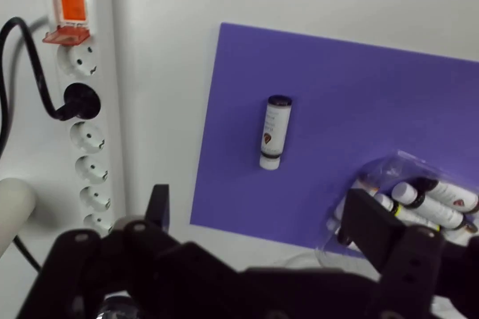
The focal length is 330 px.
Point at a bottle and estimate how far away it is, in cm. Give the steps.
Location: (456, 197)
Edges: (443, 203), (451, 183)
Size in the image = sqrt((451 - 443)^2 + (203 - 183)^2) = 22 px
Physical size ≈ 2.3 cm
Depth = focal length * physical size / size in the image = 330 * 2.3 / 22 = 34.5 cm
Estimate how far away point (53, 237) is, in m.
0.510
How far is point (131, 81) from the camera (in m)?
0.360
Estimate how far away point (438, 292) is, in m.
0.117
